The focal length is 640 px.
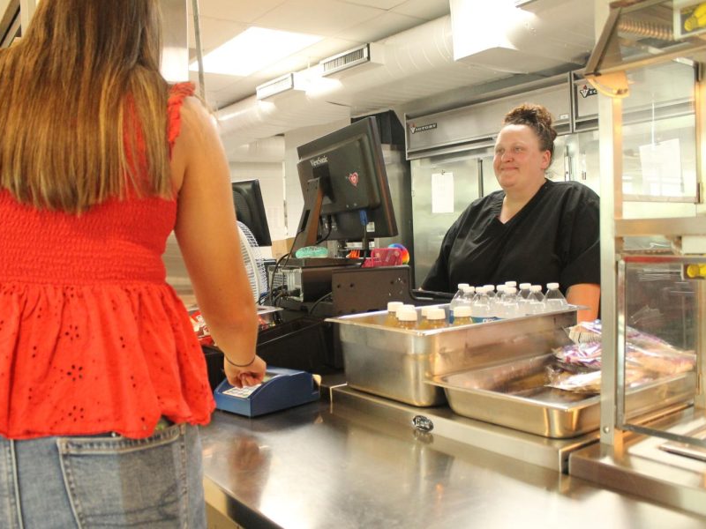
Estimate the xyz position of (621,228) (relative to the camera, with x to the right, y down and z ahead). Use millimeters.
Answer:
(425, -57, 1013)

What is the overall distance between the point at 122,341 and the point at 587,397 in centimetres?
85

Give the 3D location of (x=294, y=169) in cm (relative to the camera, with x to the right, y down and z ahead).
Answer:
(-67, -109, 731)

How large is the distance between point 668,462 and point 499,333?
1.55 feet

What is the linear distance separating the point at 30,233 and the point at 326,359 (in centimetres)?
108

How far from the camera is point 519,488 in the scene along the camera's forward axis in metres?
0.95

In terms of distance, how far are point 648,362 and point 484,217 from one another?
1.66 meters

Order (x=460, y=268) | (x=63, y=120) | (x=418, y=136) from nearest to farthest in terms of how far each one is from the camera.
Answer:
1. (x=63, y=120)
2. (x=460, y=268)
3. (x=418, y=136)

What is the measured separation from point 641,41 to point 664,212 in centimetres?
39

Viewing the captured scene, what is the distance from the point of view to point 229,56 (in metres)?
5.29

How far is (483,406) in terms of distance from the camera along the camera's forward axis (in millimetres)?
1158

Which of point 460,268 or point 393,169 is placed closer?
point 460,268

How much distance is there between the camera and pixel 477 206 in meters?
2.79

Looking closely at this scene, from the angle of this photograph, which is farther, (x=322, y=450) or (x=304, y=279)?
(x=304, y=279)

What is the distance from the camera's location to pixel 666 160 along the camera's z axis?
3.84ft

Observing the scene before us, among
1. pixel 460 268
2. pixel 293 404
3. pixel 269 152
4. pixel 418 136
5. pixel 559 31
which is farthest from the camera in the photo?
pixel 269 152

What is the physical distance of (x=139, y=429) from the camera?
0.72 meters

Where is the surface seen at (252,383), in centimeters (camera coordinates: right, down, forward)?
(-17, 21, 110)

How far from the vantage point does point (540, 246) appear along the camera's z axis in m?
2.40

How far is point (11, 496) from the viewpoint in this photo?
0.70 meters

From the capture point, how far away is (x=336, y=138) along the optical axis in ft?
6.93

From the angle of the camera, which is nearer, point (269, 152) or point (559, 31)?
point (559, 31)

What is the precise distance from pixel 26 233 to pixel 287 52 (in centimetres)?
479
